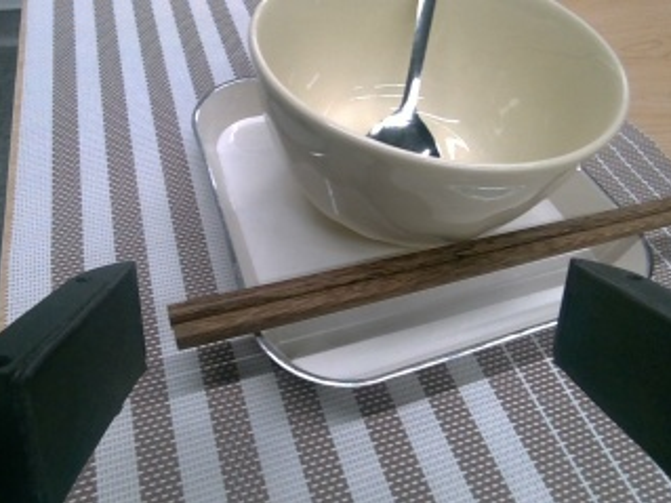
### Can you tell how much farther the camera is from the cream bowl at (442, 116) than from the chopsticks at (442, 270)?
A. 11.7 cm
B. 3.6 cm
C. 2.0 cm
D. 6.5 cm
D

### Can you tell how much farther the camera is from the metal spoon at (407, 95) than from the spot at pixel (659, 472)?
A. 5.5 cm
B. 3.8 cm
B

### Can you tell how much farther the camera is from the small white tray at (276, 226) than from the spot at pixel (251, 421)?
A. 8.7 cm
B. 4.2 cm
B

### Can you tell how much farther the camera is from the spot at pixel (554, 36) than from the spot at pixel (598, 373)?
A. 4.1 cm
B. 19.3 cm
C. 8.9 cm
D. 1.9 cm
C

